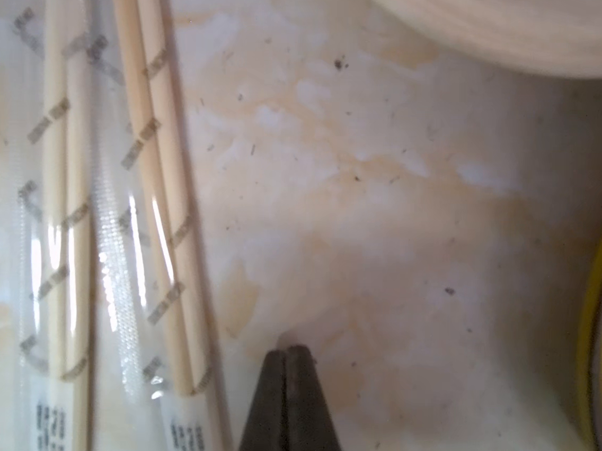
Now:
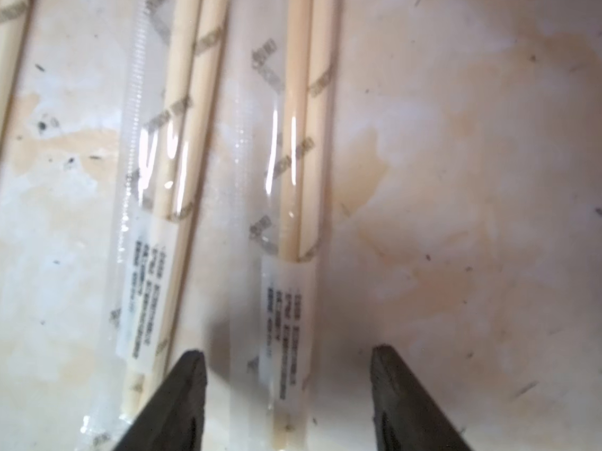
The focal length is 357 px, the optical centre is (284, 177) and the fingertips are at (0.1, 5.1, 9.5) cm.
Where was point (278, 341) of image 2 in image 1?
out of view
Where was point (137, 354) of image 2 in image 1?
out of view
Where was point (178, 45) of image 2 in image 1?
[49, 225]
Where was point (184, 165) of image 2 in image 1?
[71, 326]
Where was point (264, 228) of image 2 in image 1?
[156, 368]
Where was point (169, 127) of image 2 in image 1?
[53, 294]
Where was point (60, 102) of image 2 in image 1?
out of view
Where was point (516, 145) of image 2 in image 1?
[364, 249]
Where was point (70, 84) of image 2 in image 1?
out of view
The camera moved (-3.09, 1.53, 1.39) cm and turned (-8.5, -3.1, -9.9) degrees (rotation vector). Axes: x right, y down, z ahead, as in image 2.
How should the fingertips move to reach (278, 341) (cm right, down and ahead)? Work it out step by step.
Match in image 1: out of view, so can't triangulate
Depth: about 9.8 cm
Right of the camera: about -0.2 cm
Down from the camera: about 4.2 cm
Offset = (right, down, depth) - fingertips = (-0.2, 4.2, 9.8) - (0.1, 5.1, 9.5) = (-0.3, -0.9, 0.3) cm
Between the fingers? maybe
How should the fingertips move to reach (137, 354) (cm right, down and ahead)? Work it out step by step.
Match in image 1: out of view, so can't triangulate
Depth: about 10.2 cm
Right of the camera: about -4.2 cm
Down from the camera: about 4.7 cm
Offset = (right, down, depth) - fingertips = (-4.2, 4.7, 10.2) - (0.1, 5.1, 9.5) = (-4.3, -0.4, 0.7) cm
Between the fingers? maybe
